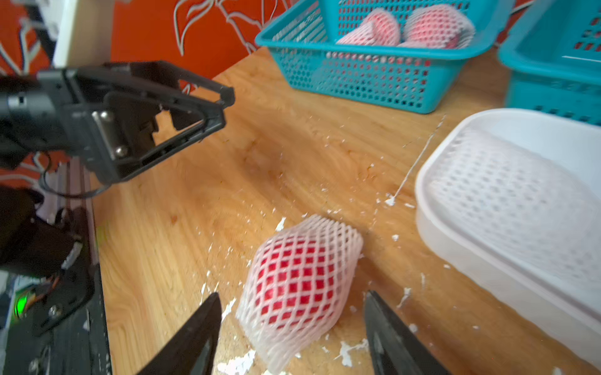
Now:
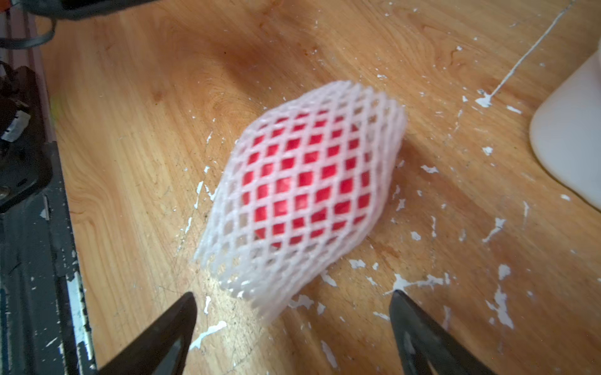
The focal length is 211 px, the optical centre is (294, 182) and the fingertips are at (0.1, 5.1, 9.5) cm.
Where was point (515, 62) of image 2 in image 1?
[407, 171]
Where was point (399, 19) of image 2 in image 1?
[334, 147]
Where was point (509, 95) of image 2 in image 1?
[405, 195]
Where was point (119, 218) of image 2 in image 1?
[143, 321]
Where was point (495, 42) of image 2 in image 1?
[394, 159]
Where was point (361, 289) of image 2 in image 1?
[318, 357]
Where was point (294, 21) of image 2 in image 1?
[266, 154]
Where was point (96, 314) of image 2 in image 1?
out of view
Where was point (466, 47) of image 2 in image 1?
[376, 163]
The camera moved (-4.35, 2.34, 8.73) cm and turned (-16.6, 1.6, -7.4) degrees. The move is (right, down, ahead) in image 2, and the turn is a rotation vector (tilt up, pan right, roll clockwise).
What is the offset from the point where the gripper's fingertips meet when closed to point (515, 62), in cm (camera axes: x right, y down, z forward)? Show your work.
Same point in image 1: (407, 171)
Lens distortion: small
With the camera's turn undone = (407, 171) rotated by (16.6, -1.6, 7.4) degrees = (409, 123)
Shift in x = 409 − 515 = -106 px
Pixels from centre = 409 − 294 = 115 px
Depth = (focal length × move right − pixels from centre × move ahead) / shift = (211 × (-4.35) − 115 × 8.73) / (-106) = (-917.85 − 1003.95) / (-106) = -1921.8 / (-106) = 18.1 cm
Right of the camera ≈ 19.1 cm
Down from the camera ≈ -9.7 cm
From the fingertips = (right, down, depth) − fingertips = (19.1, -9.7, 18.1) − (0.1, 5.1, 9.5) = (19.0, -14.8, 8.6) cm
If I closed now, would that point be between the fingertips? no
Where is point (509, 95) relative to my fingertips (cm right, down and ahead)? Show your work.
Same point in image 1: (405, 195)
Lens distortion: small
With the camera's turn undone = (405, 195) rotated by (16.6, -1.6, 7.4) degrees = (400, 148)
Shift in x = 400 − 509 = -109 px
Pixels from centre = 400 − 294 = 106 px
Depth = (focal length × move right − pixels from centre × move ahead) / shift = (211 × (-4.35) − 106 × 8.73) / (-109) = (-917.85 − 925.38) / (-109) = -1843.23 / (-109) = 16.9 cm
Right of the camera ≈ 17.4 cm
Down from the camera ≈ -6.5 cm
From the fingertips = (right, down, depth) − fingertips = (17.4, -6.5, 16.9) − (0.1, 5.1, 9.5) = (17.3, -11.6, 7.4) cm
If I closed now, would that point be between the fingertips? no
